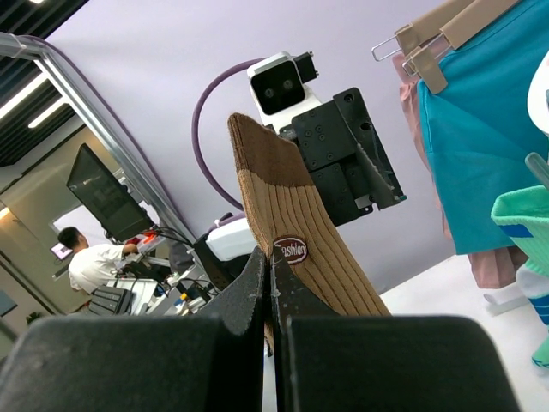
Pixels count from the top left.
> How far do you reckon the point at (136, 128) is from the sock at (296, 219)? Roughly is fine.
28 inches or so.
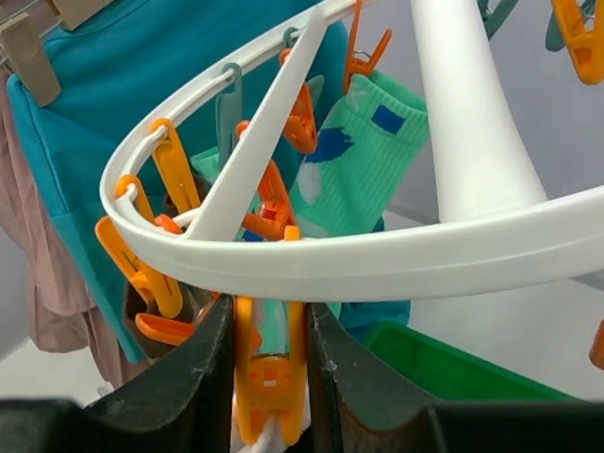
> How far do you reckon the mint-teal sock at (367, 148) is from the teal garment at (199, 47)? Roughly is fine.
6 inches or so.
